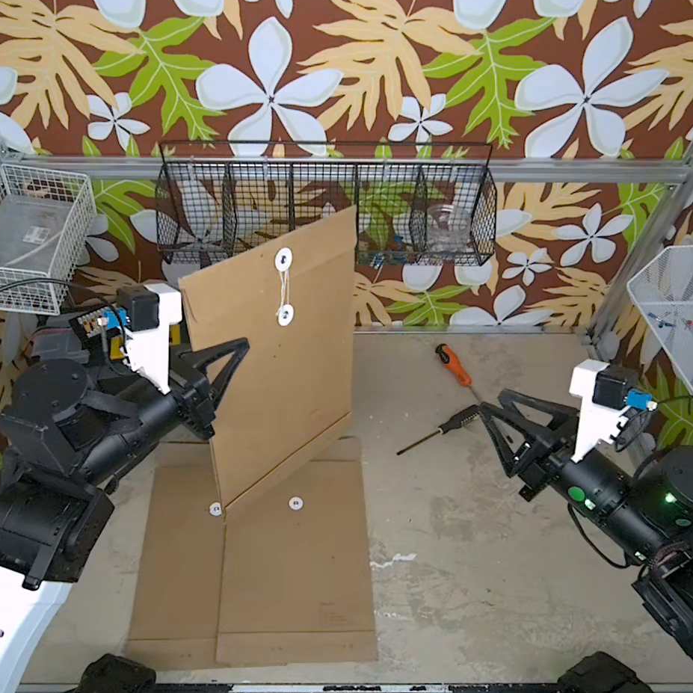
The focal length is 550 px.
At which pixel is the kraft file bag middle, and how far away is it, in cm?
(296, 576), 88.9 cm
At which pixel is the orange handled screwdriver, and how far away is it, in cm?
(453, 365), 114.0 cm
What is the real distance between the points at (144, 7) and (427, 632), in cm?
100.3
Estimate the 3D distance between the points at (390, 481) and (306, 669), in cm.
35.3
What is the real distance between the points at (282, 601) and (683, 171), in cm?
99.4
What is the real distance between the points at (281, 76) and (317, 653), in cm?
87.8
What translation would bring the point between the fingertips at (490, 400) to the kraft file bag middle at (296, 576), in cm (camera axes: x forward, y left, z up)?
29.5, 21.7, -29.5
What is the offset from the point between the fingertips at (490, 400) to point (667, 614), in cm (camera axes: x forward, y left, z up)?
-13.3, -10.4, -17.6
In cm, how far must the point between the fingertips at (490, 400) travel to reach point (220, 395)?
28.9
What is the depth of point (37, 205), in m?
0.95
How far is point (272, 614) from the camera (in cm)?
84.7
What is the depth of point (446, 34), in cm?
79.8
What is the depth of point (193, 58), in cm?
82.0
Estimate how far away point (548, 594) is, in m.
0.87
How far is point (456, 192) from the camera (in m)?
0.97
